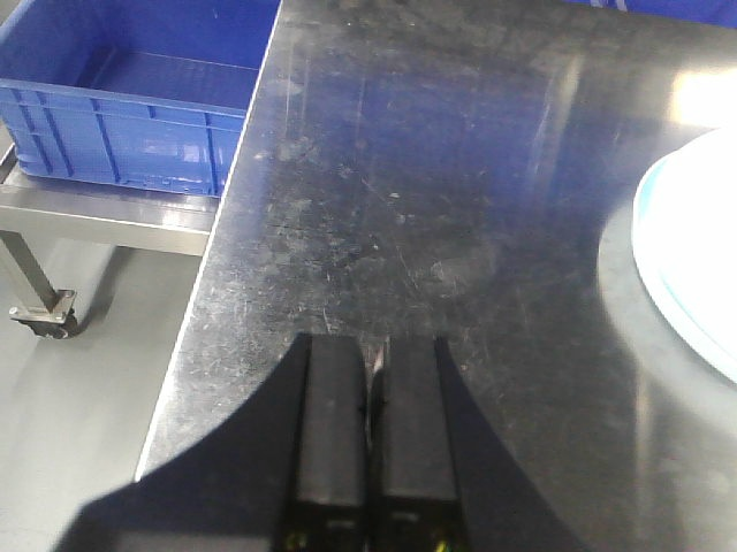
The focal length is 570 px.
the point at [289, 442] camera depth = 3.3 in
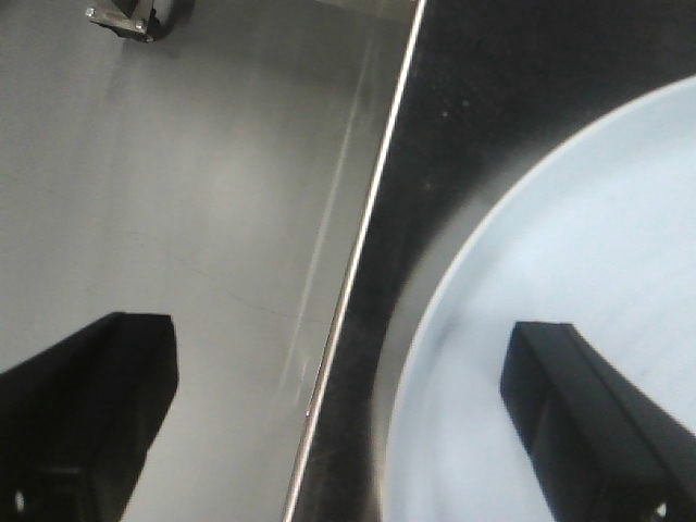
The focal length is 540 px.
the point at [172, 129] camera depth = 39.2 in
